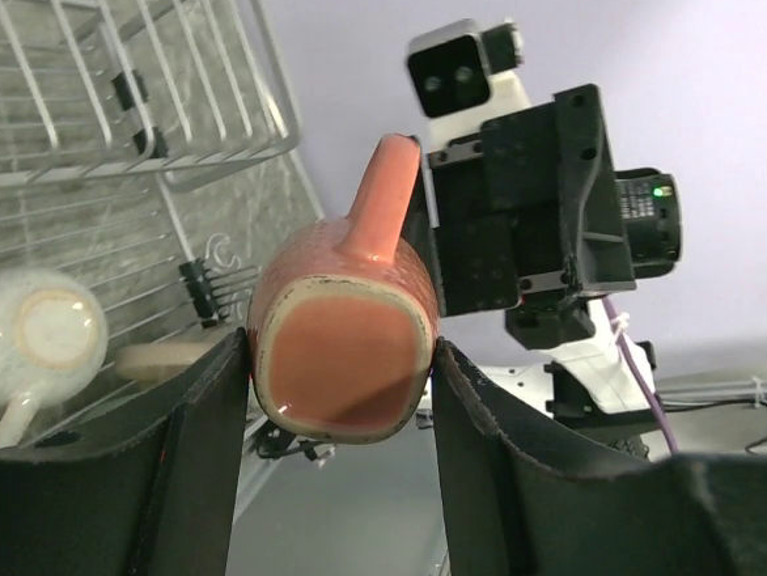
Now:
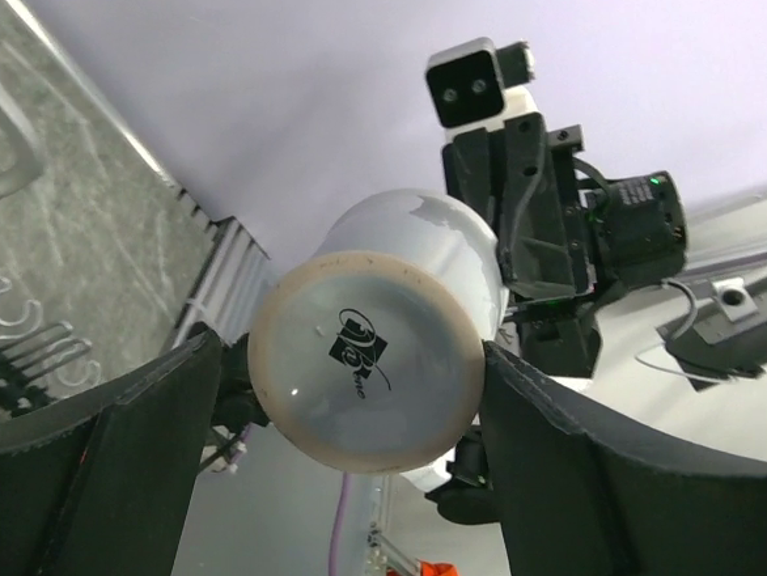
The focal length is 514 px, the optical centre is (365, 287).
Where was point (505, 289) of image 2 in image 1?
moved
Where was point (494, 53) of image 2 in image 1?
moved
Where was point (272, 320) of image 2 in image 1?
moved
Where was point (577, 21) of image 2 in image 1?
[676, 153]
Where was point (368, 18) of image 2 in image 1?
hidden
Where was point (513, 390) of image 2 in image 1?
on the gripper
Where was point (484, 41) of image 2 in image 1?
moved
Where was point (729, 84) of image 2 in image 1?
out of view
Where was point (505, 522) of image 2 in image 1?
on the gripper
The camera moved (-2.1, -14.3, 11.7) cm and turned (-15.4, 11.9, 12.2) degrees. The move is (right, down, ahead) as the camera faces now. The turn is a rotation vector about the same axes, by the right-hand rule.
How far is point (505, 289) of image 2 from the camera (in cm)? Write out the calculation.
In image 1: it moved, so can't triangulate
Estimated depth ≈ 21.6 cm
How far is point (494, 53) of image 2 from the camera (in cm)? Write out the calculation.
In image 1: it moved, so can't triangulate
Estimated depth ≈ 28.7 cm
